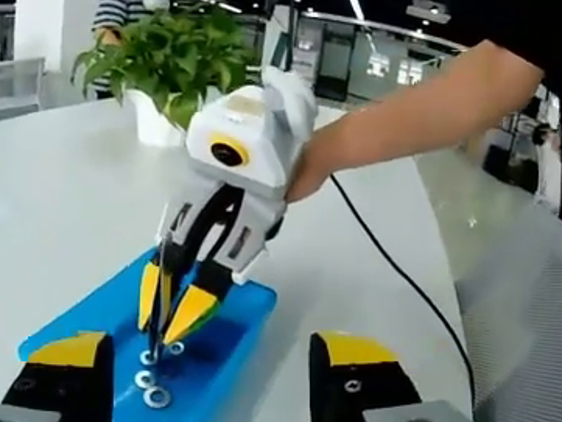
Give the depth of the surface at [363, 181] relative to the camera. Use centimeters. Number only.
Answer:
71.1
what depth is the surface at [397, 44] at
Use centimeters. Number only.
Answer:
516.1
How far does the surface at [447, 200] sit from the surface at [277, 390] (centimeters)? Number only.
Answer:
346.6
Estimate the depth separation of the surface at [277, 390] relative to the surface at [329, 383]. Use centimeters. Number only.
Answer:
15.1
